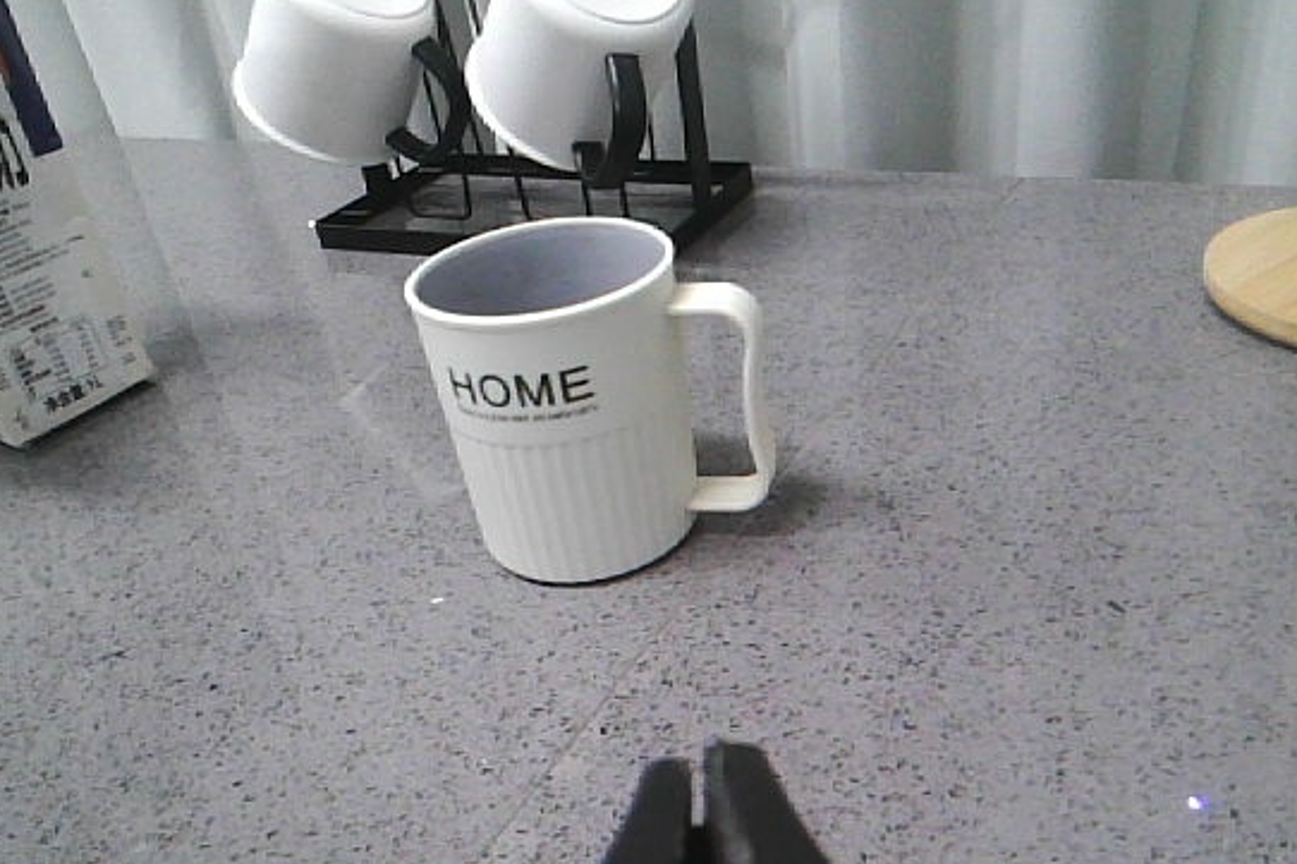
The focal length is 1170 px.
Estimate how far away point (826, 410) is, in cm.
45.3
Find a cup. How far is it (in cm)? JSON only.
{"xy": [544, 319], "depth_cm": 32.0}
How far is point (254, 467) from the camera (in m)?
0.479
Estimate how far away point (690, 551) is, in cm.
38.5
